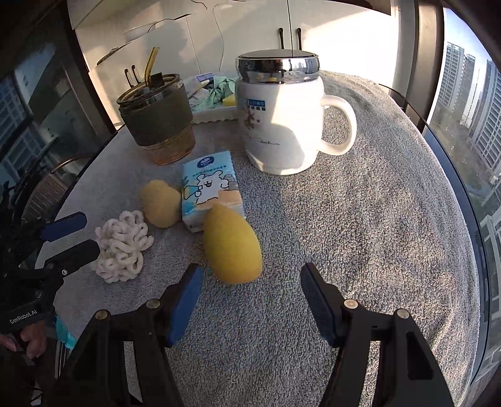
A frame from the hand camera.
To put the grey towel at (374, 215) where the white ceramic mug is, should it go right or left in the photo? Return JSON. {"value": "left"}
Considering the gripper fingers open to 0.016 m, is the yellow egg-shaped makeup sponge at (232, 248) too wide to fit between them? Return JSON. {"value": true}
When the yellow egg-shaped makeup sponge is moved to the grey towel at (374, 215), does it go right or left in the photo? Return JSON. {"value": "right"}
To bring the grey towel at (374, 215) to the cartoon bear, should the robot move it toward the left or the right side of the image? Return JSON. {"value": "left"}
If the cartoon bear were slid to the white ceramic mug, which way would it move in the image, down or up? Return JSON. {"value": "up"}
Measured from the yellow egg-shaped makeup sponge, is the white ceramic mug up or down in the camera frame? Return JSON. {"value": "up"}
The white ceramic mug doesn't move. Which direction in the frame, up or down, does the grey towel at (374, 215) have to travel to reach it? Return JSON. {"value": "up"}
